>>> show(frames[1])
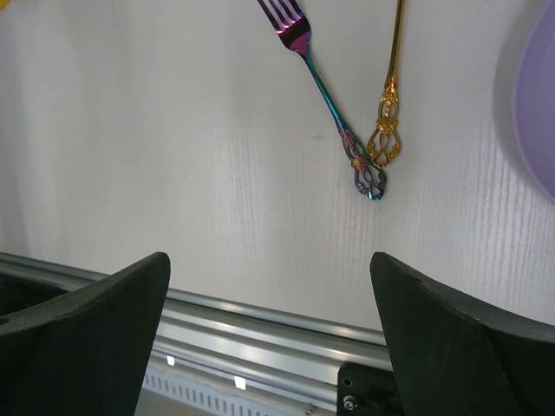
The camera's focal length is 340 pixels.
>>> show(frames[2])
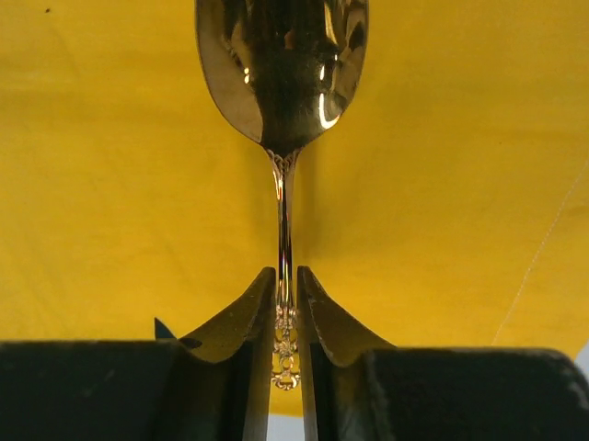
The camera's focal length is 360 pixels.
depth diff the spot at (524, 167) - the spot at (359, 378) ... 90 mm
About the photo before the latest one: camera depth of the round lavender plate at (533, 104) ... 222 mm
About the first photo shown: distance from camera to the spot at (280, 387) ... 365 mm
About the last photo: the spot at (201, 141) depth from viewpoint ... 136 mm
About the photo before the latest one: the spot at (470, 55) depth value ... 233 mm
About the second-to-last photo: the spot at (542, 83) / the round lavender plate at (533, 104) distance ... 13 mm
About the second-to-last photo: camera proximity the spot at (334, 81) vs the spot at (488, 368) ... the spot at (488, 368)
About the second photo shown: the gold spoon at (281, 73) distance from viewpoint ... 97 mm
